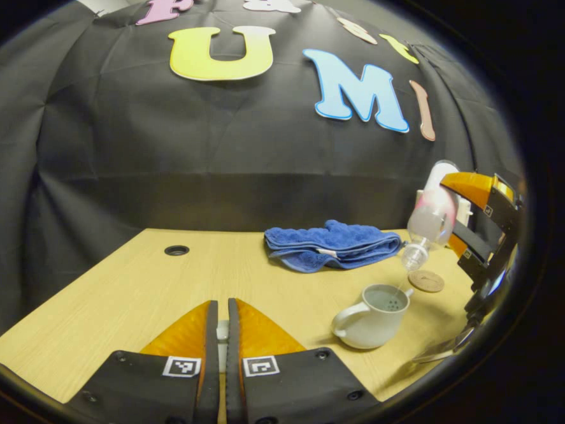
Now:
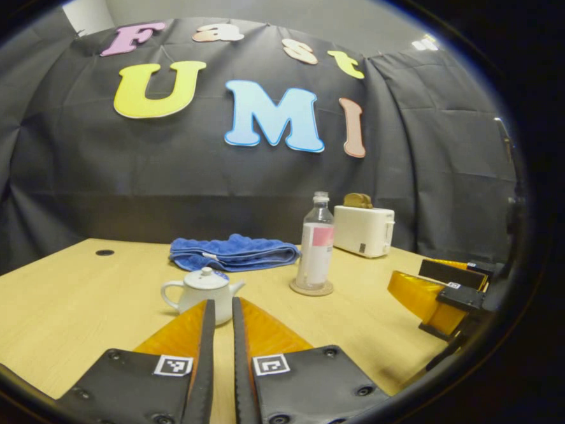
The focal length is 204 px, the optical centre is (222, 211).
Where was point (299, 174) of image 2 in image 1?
[389, 154]
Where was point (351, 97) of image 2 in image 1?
[416, 80]
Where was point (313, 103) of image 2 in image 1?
[390, 81]
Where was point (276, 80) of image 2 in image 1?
[350, 54]
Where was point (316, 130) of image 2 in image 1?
[400, 109]
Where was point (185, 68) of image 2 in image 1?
[252, 32]
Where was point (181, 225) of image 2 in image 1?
[269, 210]
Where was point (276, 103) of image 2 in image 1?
[358, 77]
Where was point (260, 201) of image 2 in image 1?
[354, 183]
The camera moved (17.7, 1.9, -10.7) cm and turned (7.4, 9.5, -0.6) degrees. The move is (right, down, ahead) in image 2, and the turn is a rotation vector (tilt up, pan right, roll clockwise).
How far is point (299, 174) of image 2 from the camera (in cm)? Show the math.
Match in image 1: (389, 154)
Lens distortion: too large to triangulate
Depth by eye ≈ 69.3 cm
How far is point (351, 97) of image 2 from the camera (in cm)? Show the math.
Match in image 1: (416, 80)
Lens distortion: too large to triangulate
Depth by eye ≈ 65.4 cm
